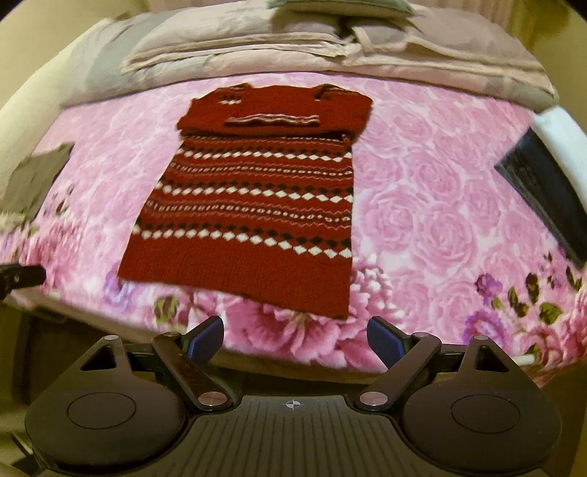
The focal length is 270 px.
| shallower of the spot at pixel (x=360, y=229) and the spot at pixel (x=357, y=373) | spot at pixel (x=357, y=373) |
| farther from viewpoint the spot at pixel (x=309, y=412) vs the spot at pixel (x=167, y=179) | spot at pixel (x=167, y=179) |
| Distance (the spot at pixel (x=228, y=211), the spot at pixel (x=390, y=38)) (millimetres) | 636 |
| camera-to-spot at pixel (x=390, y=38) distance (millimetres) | 544 |
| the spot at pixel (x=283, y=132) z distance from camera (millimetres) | 527 |
